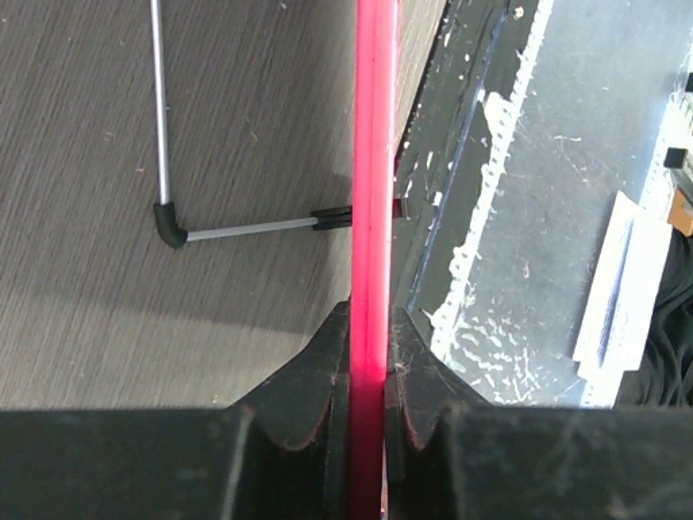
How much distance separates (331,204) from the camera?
0.39m

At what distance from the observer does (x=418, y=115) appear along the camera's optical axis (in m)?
0.43

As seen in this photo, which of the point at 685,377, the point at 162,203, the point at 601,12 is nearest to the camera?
the point at 162,203

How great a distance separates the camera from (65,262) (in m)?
0.29

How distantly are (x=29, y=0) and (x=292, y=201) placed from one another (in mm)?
173

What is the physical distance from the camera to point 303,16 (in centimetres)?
34.8

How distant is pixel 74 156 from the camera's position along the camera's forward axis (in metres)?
0.28

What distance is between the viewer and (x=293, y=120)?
0.36 metres

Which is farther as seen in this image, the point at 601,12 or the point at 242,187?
the point at 601,12

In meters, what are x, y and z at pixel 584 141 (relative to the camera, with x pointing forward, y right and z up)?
(0.616, 0.258, 0.129)

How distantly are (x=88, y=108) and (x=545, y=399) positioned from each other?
22.75 inches

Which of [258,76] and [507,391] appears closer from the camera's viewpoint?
[258,76]

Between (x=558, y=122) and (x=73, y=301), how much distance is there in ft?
1.55

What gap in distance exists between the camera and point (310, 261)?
1.279 ft

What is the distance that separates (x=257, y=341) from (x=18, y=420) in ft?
1.13

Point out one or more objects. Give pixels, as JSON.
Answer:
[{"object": "wire stand", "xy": [161, 93]}]

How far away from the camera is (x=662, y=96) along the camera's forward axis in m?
0.74

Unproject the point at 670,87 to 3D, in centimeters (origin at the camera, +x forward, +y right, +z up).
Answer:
(75.8, 43.8, 23.4)
